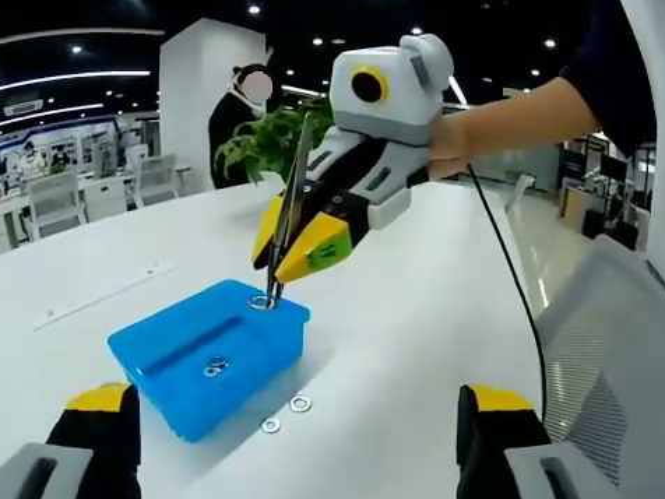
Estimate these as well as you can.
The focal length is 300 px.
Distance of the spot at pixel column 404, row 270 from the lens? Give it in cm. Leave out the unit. 50.9
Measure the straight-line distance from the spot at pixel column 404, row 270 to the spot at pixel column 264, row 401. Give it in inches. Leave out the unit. 13.7
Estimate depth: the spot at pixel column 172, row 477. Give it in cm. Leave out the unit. 14.2
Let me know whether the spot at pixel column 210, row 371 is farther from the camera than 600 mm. no
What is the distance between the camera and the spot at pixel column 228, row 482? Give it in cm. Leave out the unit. 15.0
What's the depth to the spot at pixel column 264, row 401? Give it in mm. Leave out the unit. 231
